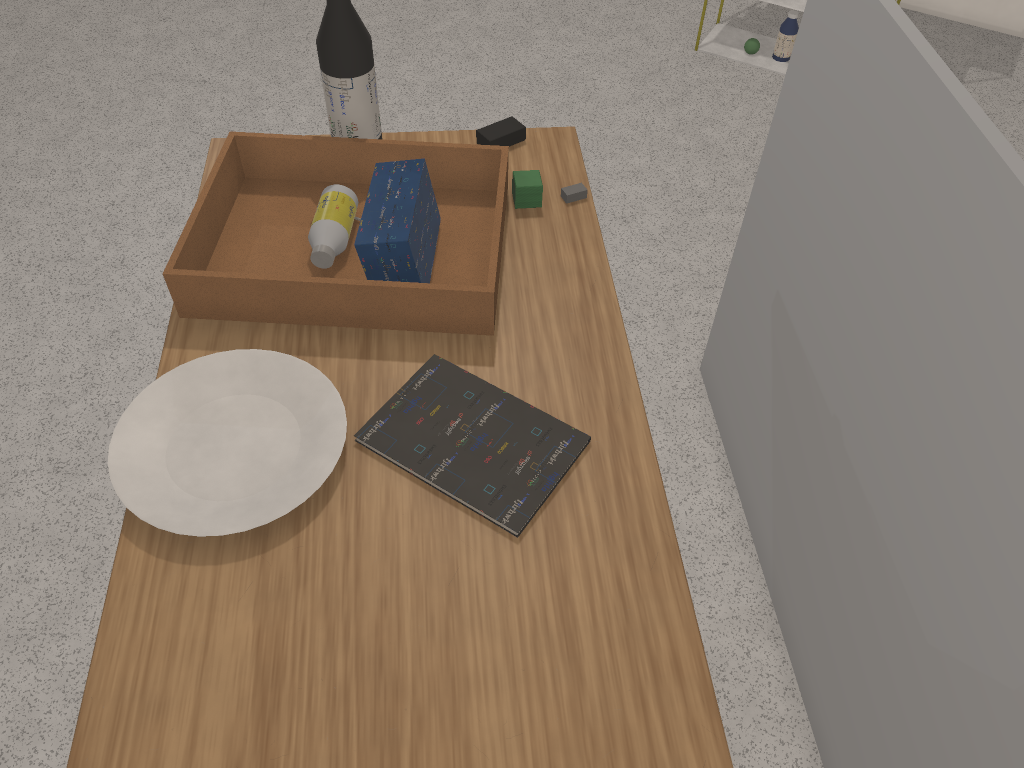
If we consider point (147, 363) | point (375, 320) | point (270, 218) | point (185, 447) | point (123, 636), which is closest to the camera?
point (123, 636)

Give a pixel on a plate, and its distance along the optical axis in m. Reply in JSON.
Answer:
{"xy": [227, 442], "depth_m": 0.954}

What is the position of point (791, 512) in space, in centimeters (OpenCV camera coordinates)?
(46.9, 21.6, 143.1)

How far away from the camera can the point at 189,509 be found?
891 millimetres

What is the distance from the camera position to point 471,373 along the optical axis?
1022 mm

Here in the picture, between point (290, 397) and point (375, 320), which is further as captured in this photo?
point (375, 320)

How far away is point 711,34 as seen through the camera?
2865 millimetres

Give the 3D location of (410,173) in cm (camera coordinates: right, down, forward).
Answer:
(-13.2, -27.3, 110.5)

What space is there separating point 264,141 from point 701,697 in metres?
0.932

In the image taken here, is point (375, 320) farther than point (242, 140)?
No

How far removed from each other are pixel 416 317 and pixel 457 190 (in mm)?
289

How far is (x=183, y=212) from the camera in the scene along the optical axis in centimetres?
220.8

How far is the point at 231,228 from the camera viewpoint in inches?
46.93

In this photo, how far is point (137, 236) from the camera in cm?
214.3

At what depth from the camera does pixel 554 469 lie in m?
0.934

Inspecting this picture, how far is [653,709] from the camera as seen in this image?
0.778 meters

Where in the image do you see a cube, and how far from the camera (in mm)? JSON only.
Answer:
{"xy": [527, 189], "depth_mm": 1214}

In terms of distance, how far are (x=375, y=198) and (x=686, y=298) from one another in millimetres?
1133

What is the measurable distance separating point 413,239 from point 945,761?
35.12 inches
